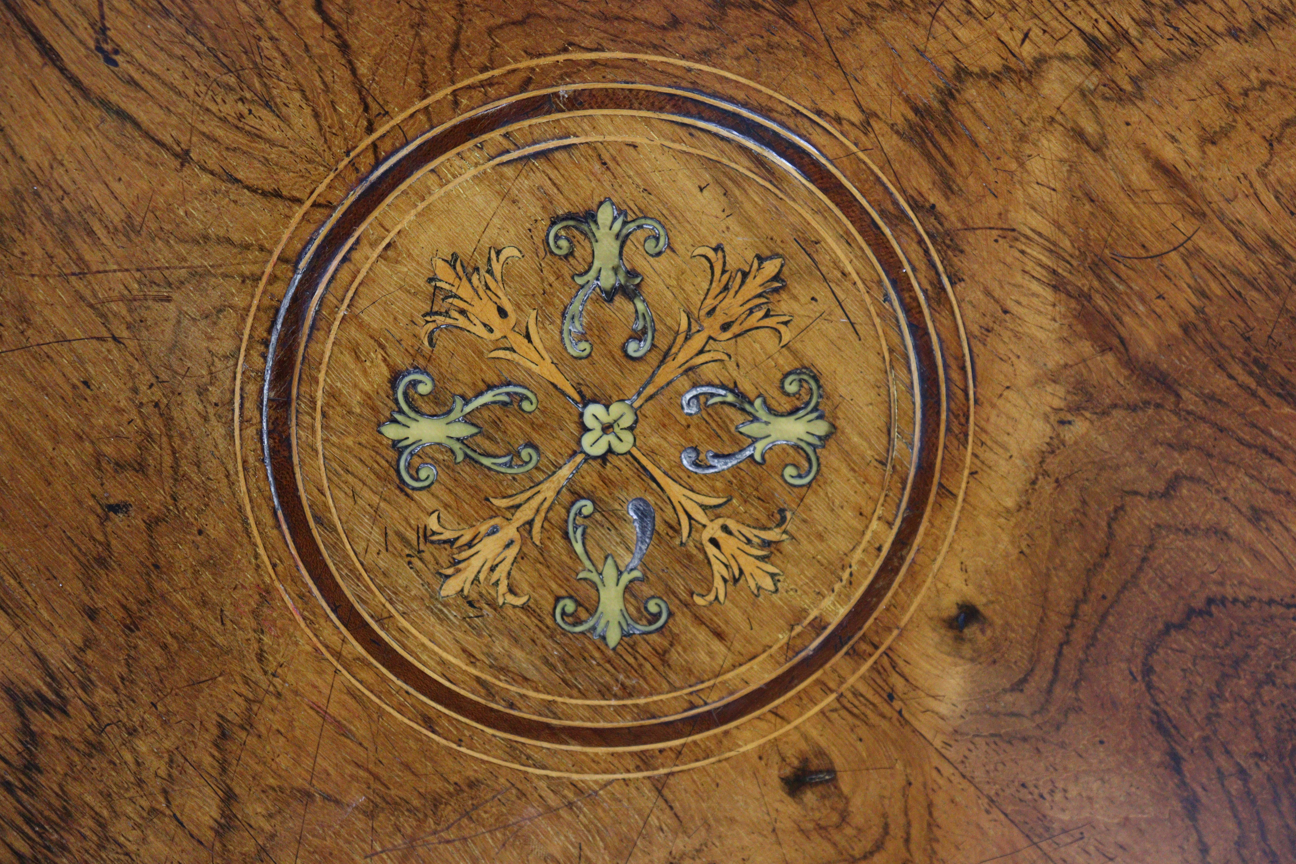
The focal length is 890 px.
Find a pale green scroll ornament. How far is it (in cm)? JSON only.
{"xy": [450, 430], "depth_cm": 19.4}
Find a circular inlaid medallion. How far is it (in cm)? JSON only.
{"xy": [605, 417], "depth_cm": 19.4}
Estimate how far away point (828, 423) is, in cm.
19.5
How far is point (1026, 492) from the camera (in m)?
0.194
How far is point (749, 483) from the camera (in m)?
0.196
